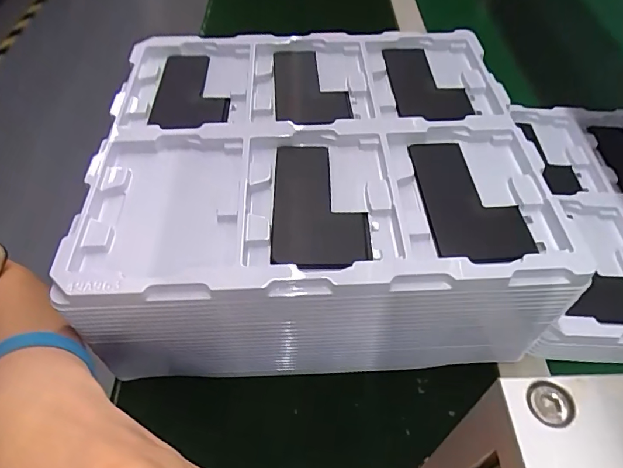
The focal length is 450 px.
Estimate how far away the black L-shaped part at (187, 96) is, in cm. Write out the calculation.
Endpoints: (153, 101), (230, 101)
Actual span ≈ 6.6 cm
Apparent span = 230 - 153 = 77 px
Distance = focal length × actual span / apparent span = 450 × 6.6 / 77 = 38.6 cm
